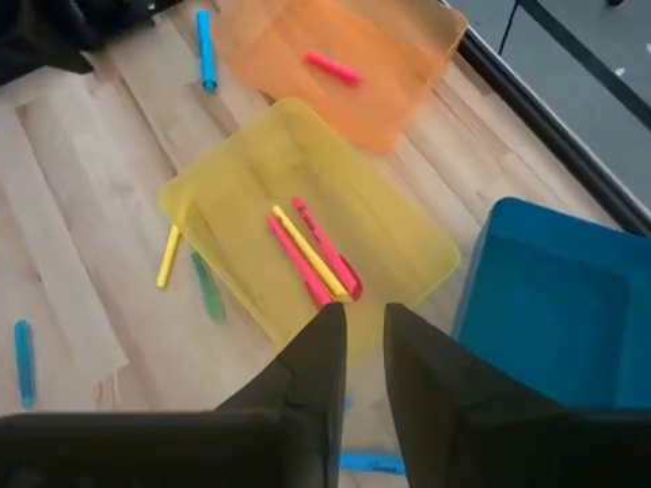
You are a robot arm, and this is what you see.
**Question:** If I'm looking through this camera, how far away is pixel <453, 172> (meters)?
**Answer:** 0.517

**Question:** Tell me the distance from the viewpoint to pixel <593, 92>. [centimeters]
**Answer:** 157.3

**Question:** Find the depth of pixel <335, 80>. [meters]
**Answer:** 0.562

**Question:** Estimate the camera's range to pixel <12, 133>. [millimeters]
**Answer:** 545

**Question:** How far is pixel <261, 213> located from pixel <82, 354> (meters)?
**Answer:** 0.238

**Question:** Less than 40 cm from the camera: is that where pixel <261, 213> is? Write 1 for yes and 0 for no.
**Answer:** 0

